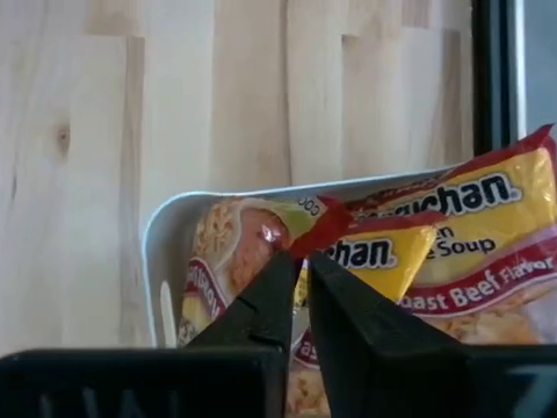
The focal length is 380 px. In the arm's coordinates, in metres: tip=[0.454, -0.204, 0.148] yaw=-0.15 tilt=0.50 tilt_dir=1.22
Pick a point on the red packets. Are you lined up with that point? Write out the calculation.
Red packets: at (448, 249)
Going straight down, the gripper lands at: (264, 263)
Offset right in the picture ≈ 0.079 m
Offset up in the picture ≈ 0.009 m
Picture right, in the arm's axes = (cos(yaw), sin(yaw)) = (cos(-0.15), sin(-0.15)) = (0.989, -0.149)
Picture up, in the arm's axes = (-sin(yaw), cos(yaw)) = (0.149, 0.989)
Move = offset right × picture right + offset up × picture up = 0.079 × (0.989, -0.149) + 0.009 × (0.149, 0.989) = (0.079, -0.003) m
New position = tip + move = (0.454, -0.204) + (0.079, -0.003) = (0.533, -0.207) m
Distance to move = √(0.079² + (-0.003)²) = 0.079 m
Lined up (within 0.02 m)? 0.079 ≥ 0.02, so no
